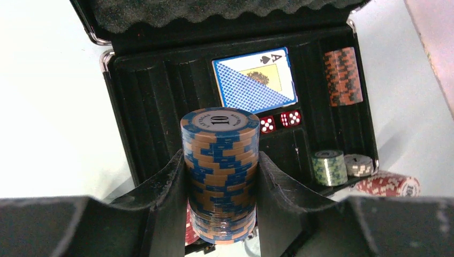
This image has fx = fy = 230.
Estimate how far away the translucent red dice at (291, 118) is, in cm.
27.8
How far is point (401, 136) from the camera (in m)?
0.377
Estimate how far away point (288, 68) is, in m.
0.265
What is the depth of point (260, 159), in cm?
12.2
